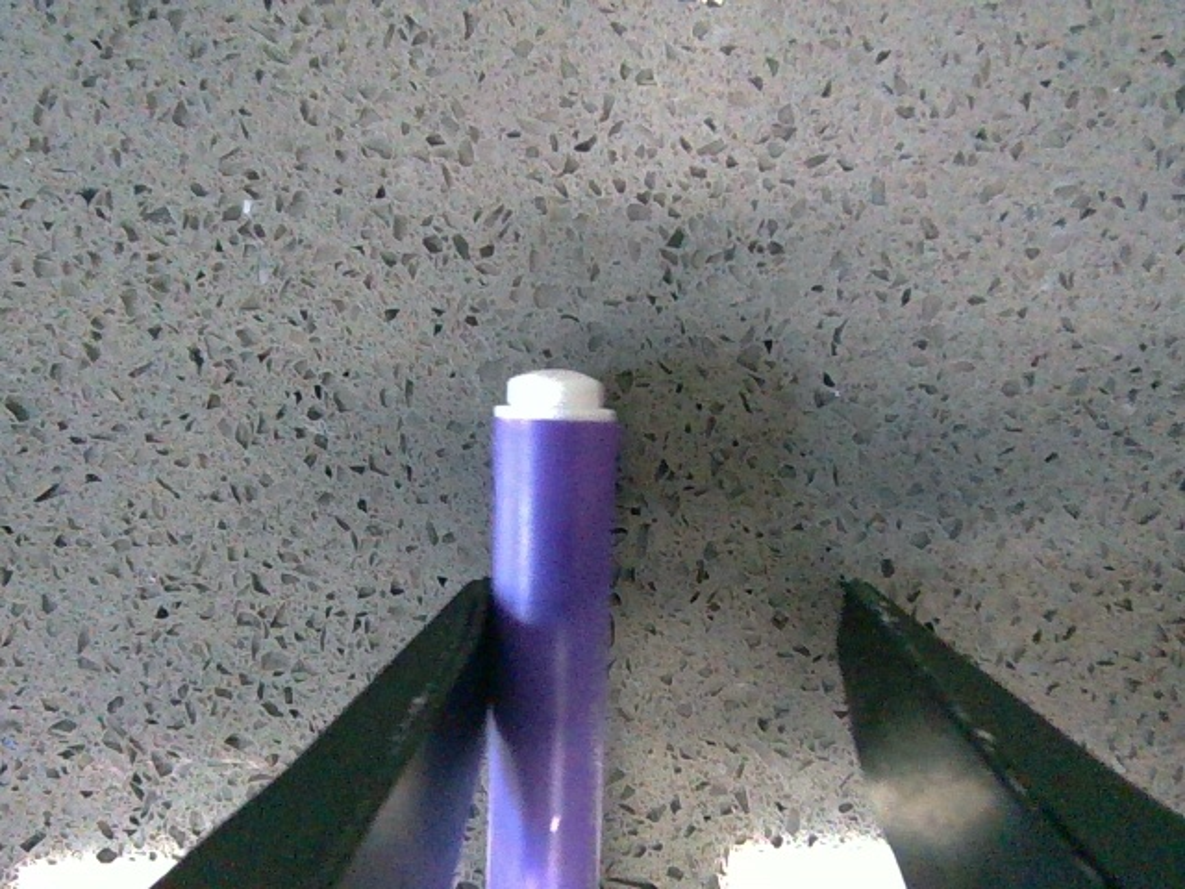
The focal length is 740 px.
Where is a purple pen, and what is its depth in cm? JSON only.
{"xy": [558, 434], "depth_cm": 8.8}
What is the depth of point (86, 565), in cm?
10.3
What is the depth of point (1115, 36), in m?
0.097
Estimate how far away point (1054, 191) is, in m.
0.098
